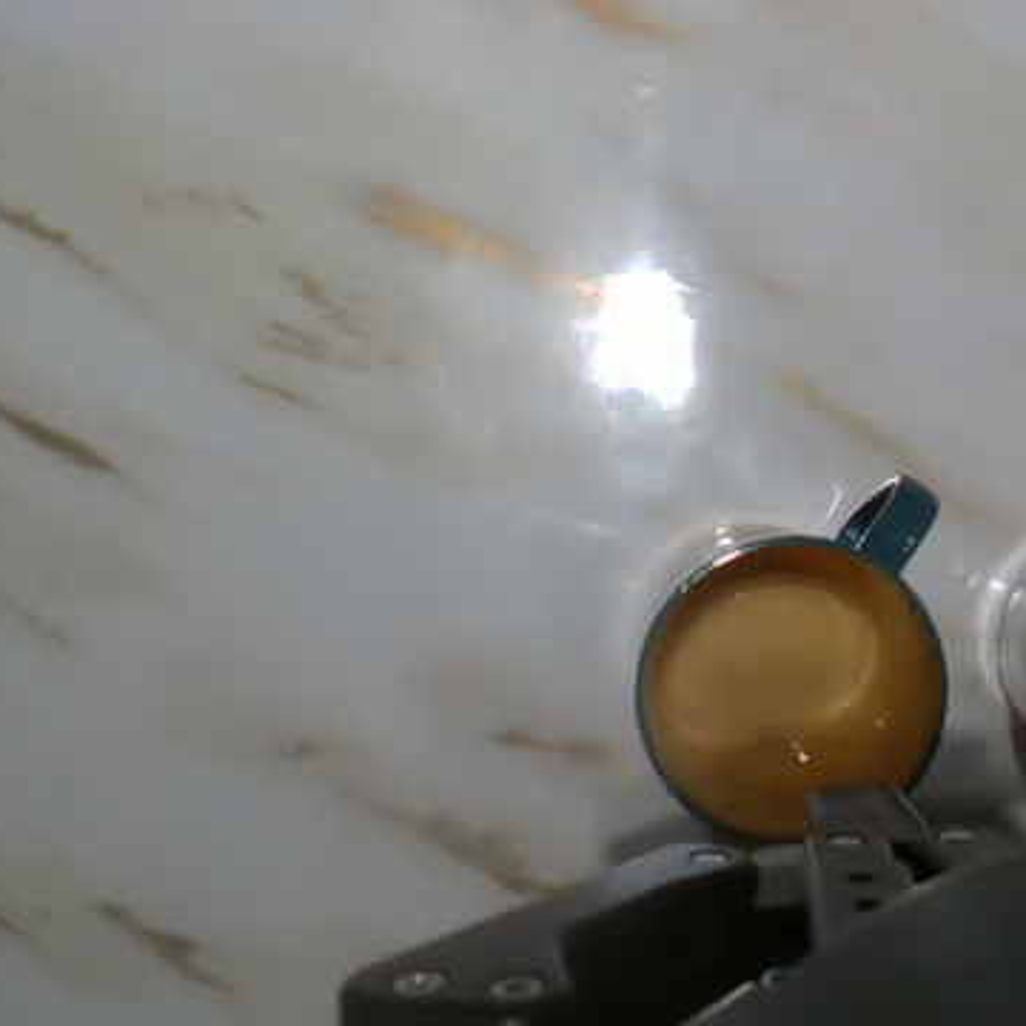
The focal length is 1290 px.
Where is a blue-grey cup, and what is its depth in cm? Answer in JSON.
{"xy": [788, 679], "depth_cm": 35.3}
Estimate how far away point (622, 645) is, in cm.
44.6
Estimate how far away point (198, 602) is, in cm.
44.9
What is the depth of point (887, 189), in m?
0.44
